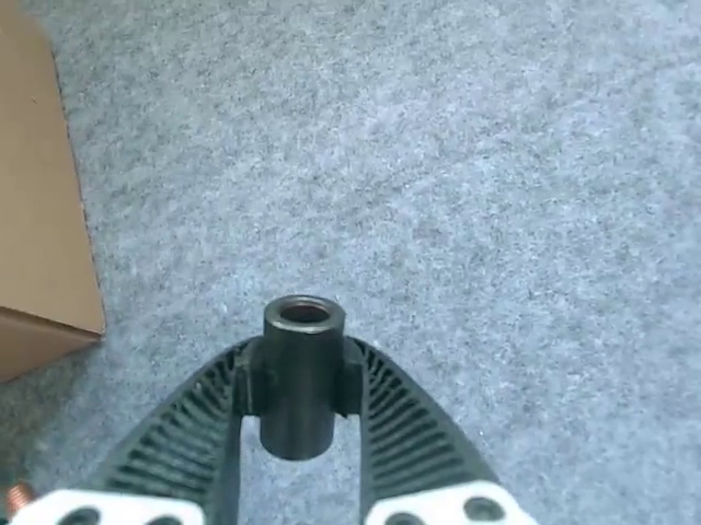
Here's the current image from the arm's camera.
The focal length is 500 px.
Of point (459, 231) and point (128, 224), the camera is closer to point (459, 231).
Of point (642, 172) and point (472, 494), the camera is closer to point (472, 494).
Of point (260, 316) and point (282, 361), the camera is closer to point (282, 361).
